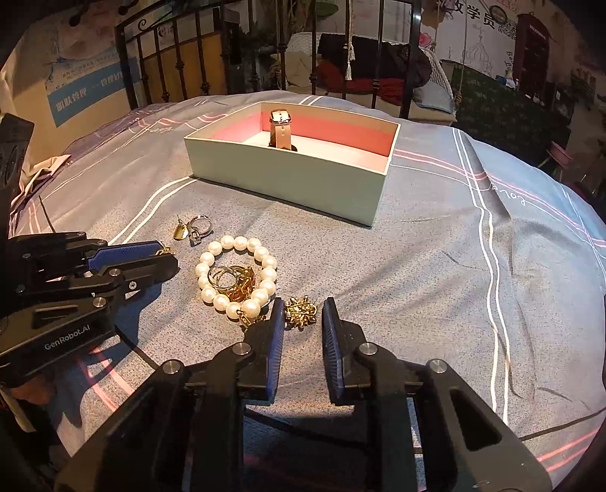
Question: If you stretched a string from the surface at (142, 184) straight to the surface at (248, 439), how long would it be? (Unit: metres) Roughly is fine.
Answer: 0.26

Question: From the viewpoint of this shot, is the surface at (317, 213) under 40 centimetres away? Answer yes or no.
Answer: yes

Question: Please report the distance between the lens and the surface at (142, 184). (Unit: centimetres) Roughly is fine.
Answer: 22

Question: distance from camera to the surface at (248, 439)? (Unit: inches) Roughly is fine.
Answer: 3

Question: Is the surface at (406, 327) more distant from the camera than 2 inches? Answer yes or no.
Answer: yes

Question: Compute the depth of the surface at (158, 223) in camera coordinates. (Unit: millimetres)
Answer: 173

